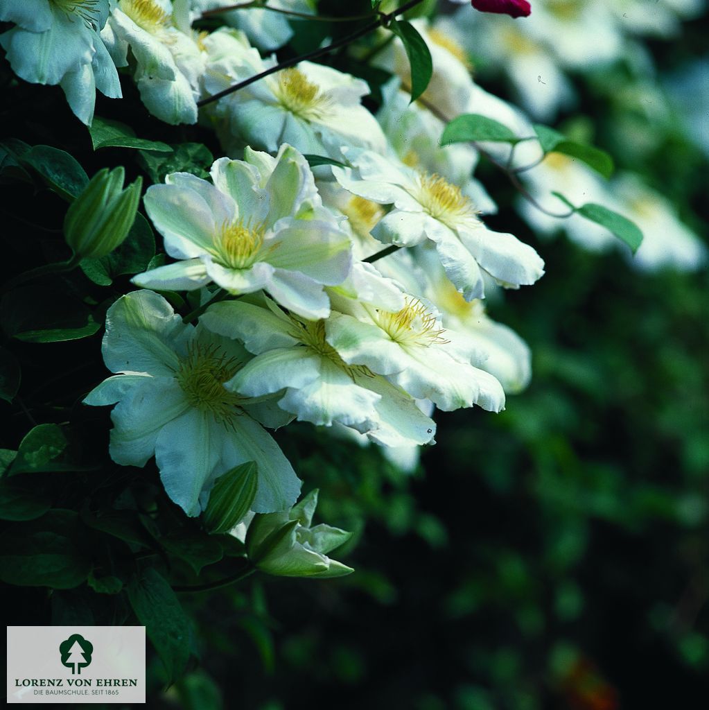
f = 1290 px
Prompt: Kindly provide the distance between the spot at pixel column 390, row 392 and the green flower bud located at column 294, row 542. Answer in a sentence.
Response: The distance from the spot at pixel column 390, row 392 to the green flower bud located at column 294, row 542 is 97 mm.

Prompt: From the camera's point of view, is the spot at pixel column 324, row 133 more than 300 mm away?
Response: Yes

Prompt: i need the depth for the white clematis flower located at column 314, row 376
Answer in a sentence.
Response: The white clematis flower located at column 314, row 376 lies at roughly 647 mm from the camera.

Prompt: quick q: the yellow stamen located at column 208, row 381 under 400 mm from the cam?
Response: No

